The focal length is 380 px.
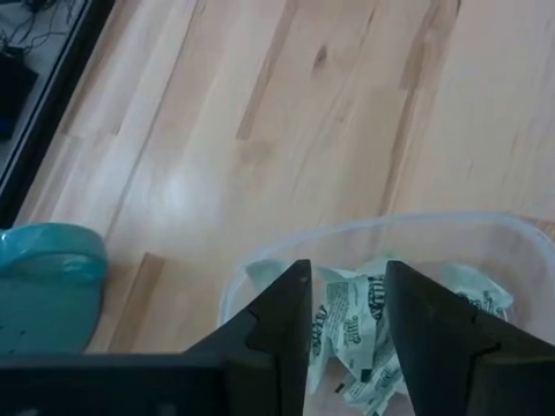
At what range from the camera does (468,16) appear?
0.687 ft

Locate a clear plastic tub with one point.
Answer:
(486,225)

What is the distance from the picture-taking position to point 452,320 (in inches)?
2.60

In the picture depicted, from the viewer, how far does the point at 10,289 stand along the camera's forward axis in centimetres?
23.4

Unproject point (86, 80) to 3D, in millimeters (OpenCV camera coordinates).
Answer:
(-190, -128, 395)

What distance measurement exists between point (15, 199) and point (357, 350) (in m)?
0.362

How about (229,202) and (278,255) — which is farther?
(229,202)

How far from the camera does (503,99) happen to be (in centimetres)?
18.6

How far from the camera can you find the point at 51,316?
255 mm

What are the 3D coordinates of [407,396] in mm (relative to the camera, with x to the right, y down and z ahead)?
(61, 89, 168)

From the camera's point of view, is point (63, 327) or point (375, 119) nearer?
point (375, 119)

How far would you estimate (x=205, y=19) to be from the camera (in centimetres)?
33.1

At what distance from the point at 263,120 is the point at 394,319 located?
0.648 ft

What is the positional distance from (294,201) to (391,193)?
0.198 ft

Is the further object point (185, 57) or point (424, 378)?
point (185, 57)

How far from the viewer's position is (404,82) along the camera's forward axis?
21.8 centimetres

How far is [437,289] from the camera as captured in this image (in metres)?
0.081

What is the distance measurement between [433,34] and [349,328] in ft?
0.587
